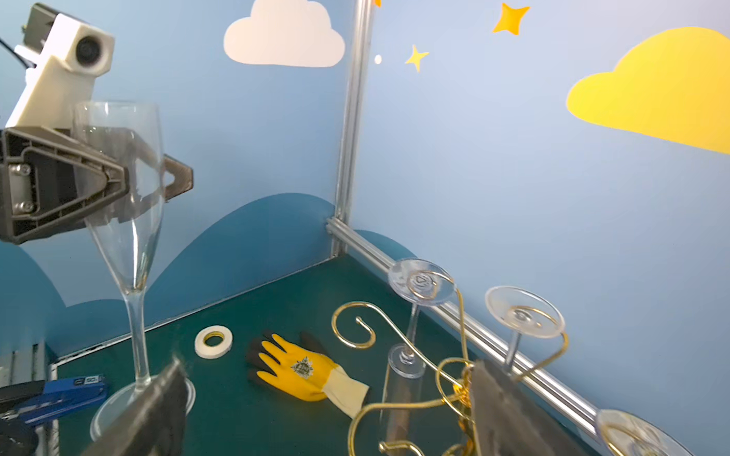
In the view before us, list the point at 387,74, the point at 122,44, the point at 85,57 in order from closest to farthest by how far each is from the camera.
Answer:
the point at 85,57, the point at 122,44, the point at 387,74

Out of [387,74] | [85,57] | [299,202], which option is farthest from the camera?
[299,202]

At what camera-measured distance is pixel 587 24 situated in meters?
0.54

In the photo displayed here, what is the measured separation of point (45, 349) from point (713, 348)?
3.538 ft

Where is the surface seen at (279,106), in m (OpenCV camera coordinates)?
(-0.203, -0.270, 0.779)

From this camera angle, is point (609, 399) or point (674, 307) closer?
point (674, 307)

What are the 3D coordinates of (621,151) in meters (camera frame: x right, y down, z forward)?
(0.367, -0.108, 0.552)

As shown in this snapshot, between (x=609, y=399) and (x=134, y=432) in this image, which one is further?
(x=609, y=399)

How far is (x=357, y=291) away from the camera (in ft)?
3.13

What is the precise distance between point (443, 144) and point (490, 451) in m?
0.71

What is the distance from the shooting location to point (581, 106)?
0.57 m

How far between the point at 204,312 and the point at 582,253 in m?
0.76

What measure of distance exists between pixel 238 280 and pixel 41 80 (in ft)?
2.43

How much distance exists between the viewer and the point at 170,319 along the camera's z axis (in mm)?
801

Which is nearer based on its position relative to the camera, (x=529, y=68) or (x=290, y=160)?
(x=529, y=68)

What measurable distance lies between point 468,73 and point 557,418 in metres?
0.60

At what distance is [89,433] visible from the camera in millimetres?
541

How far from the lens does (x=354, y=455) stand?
1.925 ft

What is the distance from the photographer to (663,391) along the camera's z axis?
0.59 meters

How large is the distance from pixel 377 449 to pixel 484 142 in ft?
1.76

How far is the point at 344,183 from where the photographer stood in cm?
99.6

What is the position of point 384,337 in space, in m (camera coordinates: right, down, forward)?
(0.038, 0.224, 0.830)

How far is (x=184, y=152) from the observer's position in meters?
0.67
